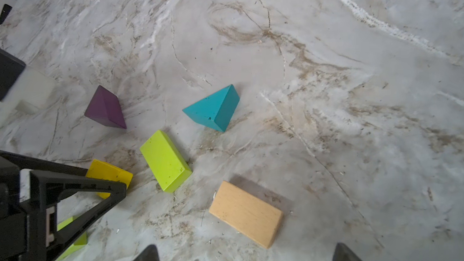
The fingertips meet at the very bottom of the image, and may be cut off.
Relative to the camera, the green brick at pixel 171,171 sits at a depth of 20.6 centimeters.
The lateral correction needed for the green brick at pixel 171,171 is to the left.
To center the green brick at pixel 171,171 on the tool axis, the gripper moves 7.6 centimeters left and 3.2 centimeters down.
